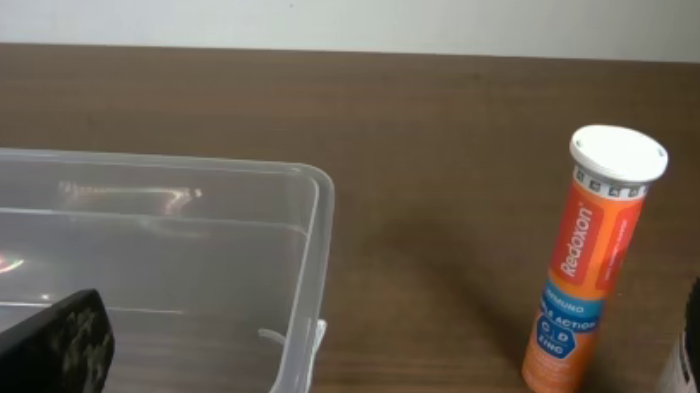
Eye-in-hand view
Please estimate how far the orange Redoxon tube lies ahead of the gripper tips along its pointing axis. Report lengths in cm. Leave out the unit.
10.4
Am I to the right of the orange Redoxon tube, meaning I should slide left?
no
